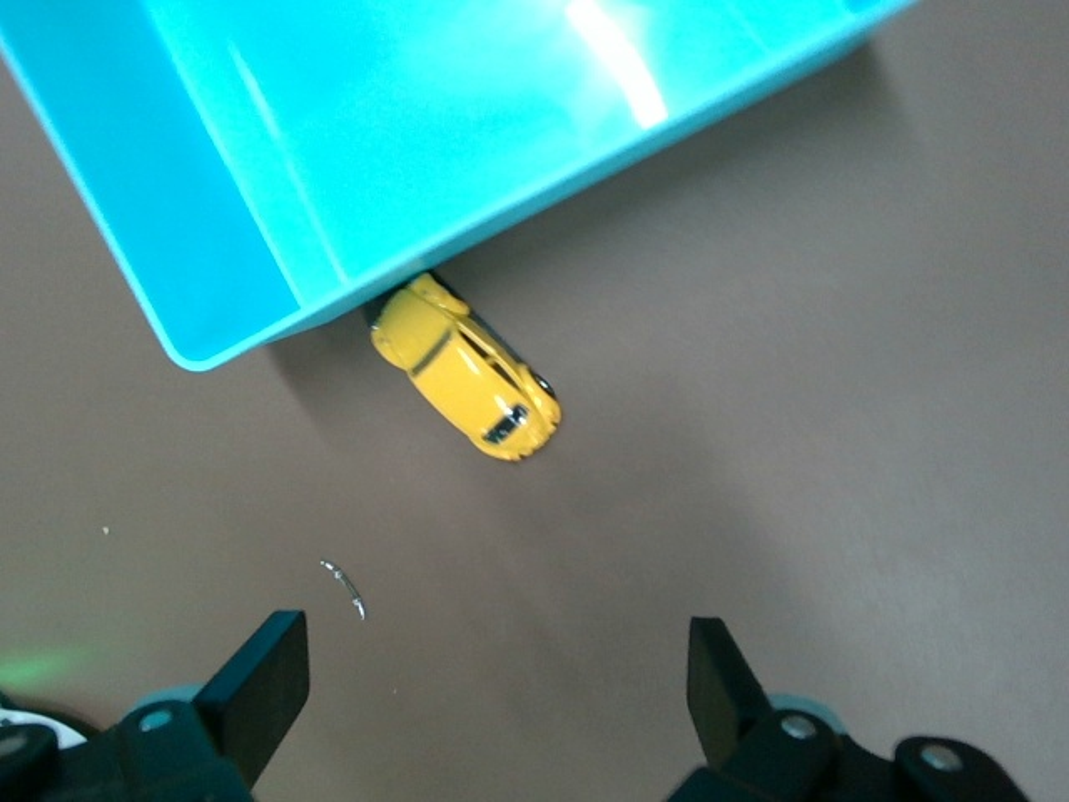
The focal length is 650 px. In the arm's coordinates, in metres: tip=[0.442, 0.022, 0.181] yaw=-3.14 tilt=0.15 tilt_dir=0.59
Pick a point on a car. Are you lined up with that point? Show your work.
Car: at (470, 366)
Going straight down, the gripper lands at: (564, 464)
Gap right in the picture ≈ -0.042 m
Gap up in the picture ≈ 0.056 m
Picture right, in the arm's axes = (cos(yaw), sin(yaw)) = (cos(-3.14), sin(-3.14)) = (-1.000, -0.002)
Picture up, in the arm's axes = (-sin(yaw), cos(yaw)) = (0.002, -1.000)
Move = gap right × picture right + gap up × picture up = -0.042 × (-1.000, -0.002) + 0.056 × (0.002, -1.000) = (0.042, -0.056) m
Goal = tip + move = (0.442, 0.022) + (0.042, -0.056) = (0.484, -0.034) m
Length of the move = √(0.042² + (-0.056)²) = 0.070 m
Lined up (within 0.02 m)? 0.070 ≥ 0.02, so no
